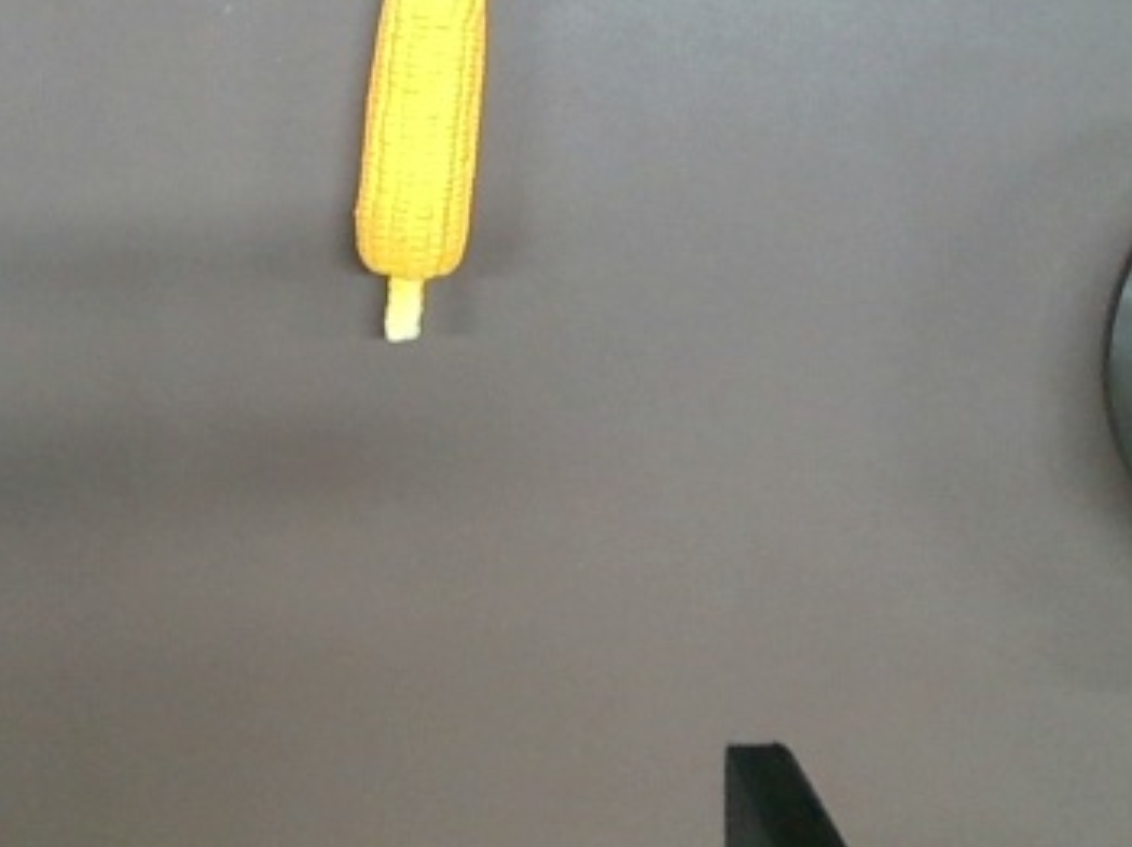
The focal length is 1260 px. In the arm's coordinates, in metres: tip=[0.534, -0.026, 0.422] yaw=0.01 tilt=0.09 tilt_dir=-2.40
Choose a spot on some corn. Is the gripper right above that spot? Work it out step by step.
Corn: at (418, 108)
Where the gripper would land: (475, 274)
Offset right in the image ≈ -0.021 m
Offset up in the image ≈ 0.077 m
Image right, in the arm's axes = (cos(yaw), sin(yaw)) = (cos(0.01), sin(0.01)) = (1.000, 0.010)
Image up, in the arm's axes = (-sin(yaw), cos(yaw)) = (-0.010, 1.000)
Move = offset right × image right + offset up × image up = -0.021 × (1.000, 0.010) + 0.077 × (-0.010, 1.000) = (-0.022, 0.077) m
Target = tip + move = (0.534, -0.026) + (-0.022, 0.077) = (0.512, 0.051) m
Distance to move = √((-0.022)² + 0.077²) = 0.080 m
Lined up (within 0.02 m)? 0.080 ≥ 0.02, so no
